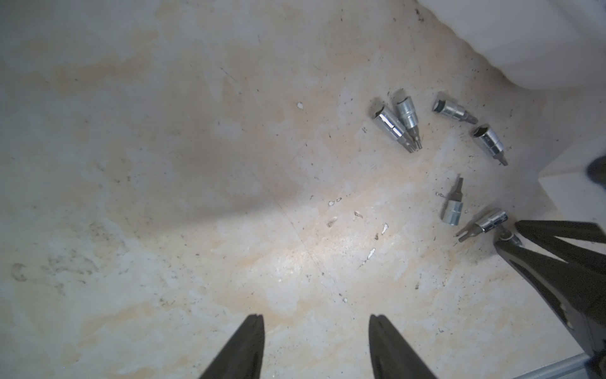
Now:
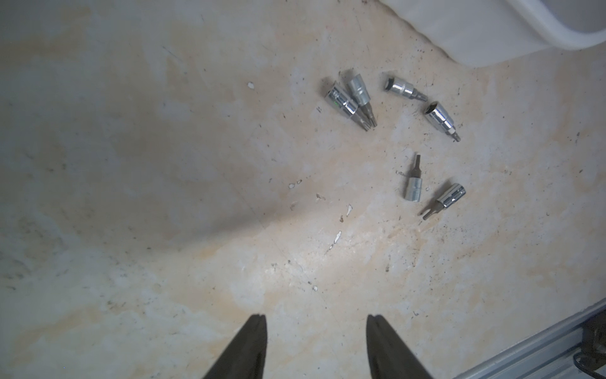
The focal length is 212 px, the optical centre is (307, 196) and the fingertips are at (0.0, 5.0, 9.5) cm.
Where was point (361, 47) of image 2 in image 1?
[413, 67]
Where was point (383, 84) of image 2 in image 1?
[432, 105]
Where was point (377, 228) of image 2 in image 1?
[411, 247]
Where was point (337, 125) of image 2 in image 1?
[381, 145]
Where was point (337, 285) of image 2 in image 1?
[366, 298]
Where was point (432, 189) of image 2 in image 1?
[471, 211]
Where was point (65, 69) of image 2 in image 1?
[133, 89]
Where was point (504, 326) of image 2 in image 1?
[530, 349]
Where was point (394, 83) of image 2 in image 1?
[445, 106]
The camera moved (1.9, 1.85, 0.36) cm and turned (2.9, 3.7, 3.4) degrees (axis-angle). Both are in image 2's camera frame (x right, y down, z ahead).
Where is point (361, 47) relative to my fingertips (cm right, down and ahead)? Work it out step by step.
In image 1: (413, 67)
Lens distortion: small
Without the rotation = (413, 67) rotated by (-2.9, -3.7, -3.4) degrees = (387, 79)
Parallax in y = 79 - 47 = 32 px
Pixels from centre = 79 - 196 = -117 px
Depth = (focal length * move down - pixels from centre * move ahead) / parallax = (212 * 1.85 - (-117) * 0.36) / 32 = (392.2 - (-42.12)) / 32 = 434.32 / 32 = 13.6 cm
Right of the camera ≈ 3.4 cm
Down from the camera ≈ -8.9 cm
From the fingertips = (right, down, depth) - fingertips = (3.4, -8.9, 13.6) - (0.0, 5.0, 9.5) = (3.4, -13.9, 4.1) cm
If I closed now, would that point be between the fingertips? no
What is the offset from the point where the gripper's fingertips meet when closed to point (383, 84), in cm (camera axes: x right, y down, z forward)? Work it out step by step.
In image 1: (432, 105)
Lens distortion: small
Without the rotation = (432, 105) rotated by (-2.9, -3.7, -3.4) degrees = (407, 114)
Parallax in y = 114 - 84 = 30 px
Pixels from centre = 114 - 196 = -82 px
Depth = (focal length * move down - pixels from centre * move ahead) / parallax = (212 * 1.85 - (-82) * 0.36) / 30 = (392.2 - (-29.52)) / 30 = 421.72 / 30 = 14.1 cm
Right of the camera ≈ 5.1 cm
Down from the camera ≈ -7.0 cm
From the fingertips = (right, down, depth) - fingertips = (5.1, -7.0, 14.1) - (0.0, 5.0, 9.5) = (5.1, -12.0, 4.6) cm
If I closed now, would that point be between the fingertips? no
